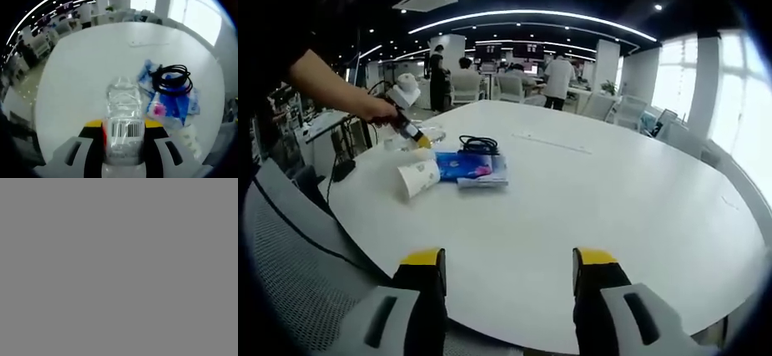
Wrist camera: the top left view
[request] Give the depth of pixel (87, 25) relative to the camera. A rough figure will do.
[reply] Pixel (87, 25) appears at a camera distance of 164 cm.
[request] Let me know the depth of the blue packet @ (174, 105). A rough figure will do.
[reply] The distance between the lens and the blue packet @ (174, 105) is 14 cm.
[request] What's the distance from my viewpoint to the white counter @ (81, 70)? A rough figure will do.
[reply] The z-distance from the camera to the white counter @ (81, 70) is 24 cm.
